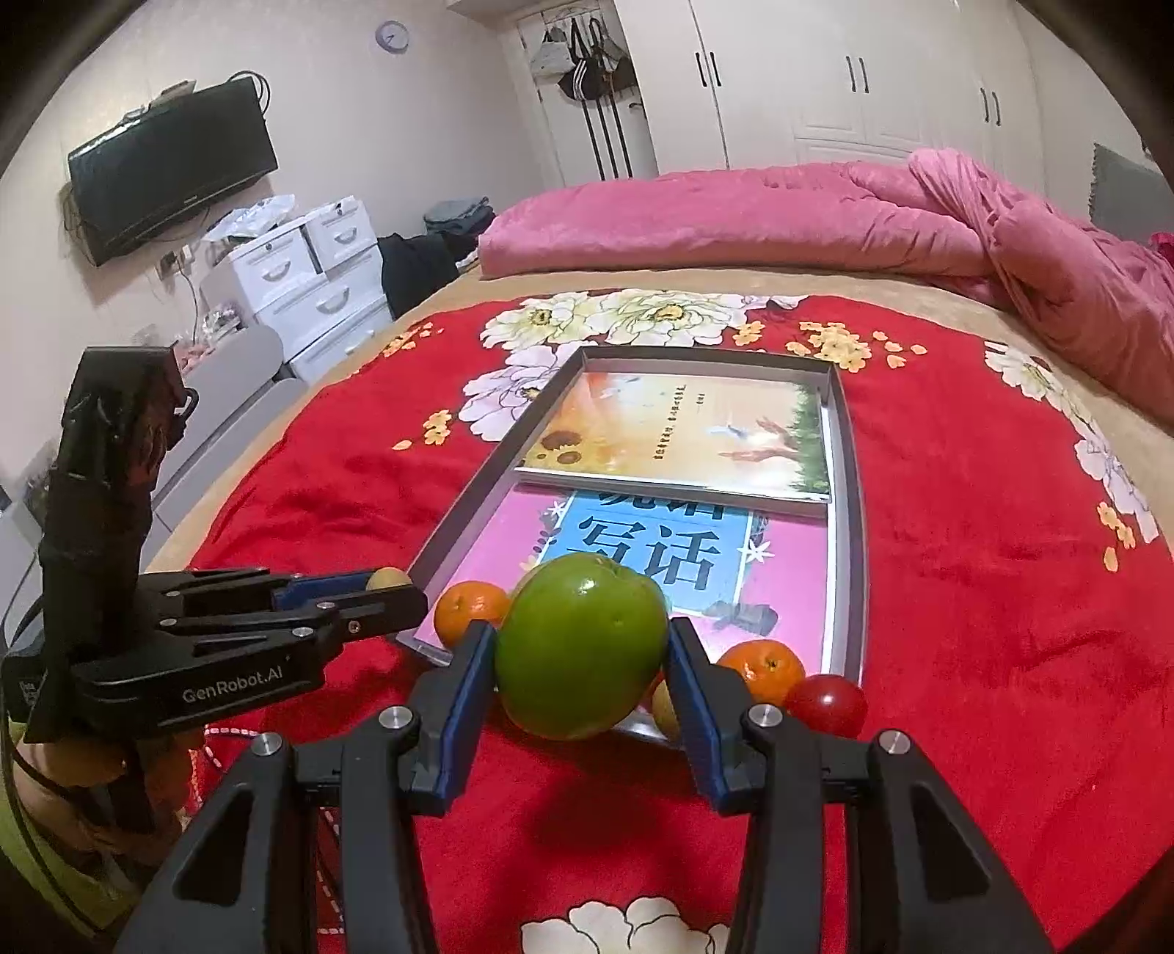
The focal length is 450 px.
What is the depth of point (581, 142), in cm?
240.5
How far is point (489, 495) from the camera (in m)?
0.291
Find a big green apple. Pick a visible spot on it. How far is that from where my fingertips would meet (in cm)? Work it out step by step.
Where the fingertips would meet: at (585, 637), depth ≈ 12.9 cm
Big green apple: at (580, 654), depth ≈ 9.7 cm
Forward = object depth - fingertip depth = 9.7 - 12.9 = -3.2 cm
Right of the fingertips ≈ -0.1 cm
Down from the fingertips ≈ -0.5 cm
Distance = √(forward² + right² + down²) = √((-3.2)² + (-0.1)² + (-0.5)²) = 3.2 cm
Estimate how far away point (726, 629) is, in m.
0.204
